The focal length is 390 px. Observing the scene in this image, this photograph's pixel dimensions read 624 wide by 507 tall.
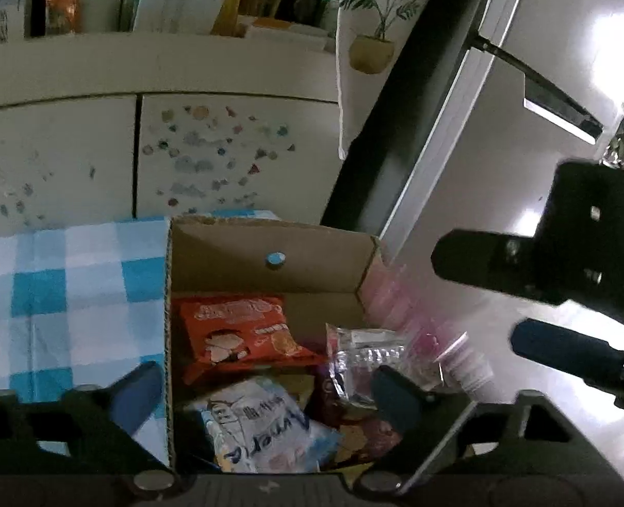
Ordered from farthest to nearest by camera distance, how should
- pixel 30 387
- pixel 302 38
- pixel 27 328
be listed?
pixel 302 38
pixel 27 328
pixel 30 387

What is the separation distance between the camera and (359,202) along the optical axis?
1.992 ft

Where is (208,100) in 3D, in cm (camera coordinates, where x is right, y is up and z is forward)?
(-9.7, 15.1, 34.4)

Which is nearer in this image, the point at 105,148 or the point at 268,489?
the point at 268,489

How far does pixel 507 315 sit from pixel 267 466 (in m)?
0.963

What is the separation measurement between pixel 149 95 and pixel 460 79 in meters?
0.353

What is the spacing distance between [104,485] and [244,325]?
0.700ft

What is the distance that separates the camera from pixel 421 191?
1.602 ft

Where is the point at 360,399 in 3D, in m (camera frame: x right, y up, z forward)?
(0.033, -0.093, 0.232)

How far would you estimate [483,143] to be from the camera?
17.53 inches

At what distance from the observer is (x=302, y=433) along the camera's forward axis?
0.678 feet

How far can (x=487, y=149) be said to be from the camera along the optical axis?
457 mm

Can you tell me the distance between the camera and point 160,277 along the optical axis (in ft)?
1.113

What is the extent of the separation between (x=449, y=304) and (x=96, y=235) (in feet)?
2.249

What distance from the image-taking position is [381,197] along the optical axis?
56.7 cm

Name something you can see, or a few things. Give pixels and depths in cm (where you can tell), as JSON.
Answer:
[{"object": "clear crinkly packet", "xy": [361, 354]}, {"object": "pink packet", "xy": [413, 323]}, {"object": "open cardboard box", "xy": [269, 240], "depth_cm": 32.4}, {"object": "white cabinet", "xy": [21, 158], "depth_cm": 27.3}, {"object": "red snack bag", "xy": [243, 332], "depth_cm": 25.5}, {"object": "plant-print towel", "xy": [382, 3], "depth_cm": 33.3}]

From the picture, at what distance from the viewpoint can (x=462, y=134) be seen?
0.419m

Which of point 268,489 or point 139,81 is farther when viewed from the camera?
point 139,81
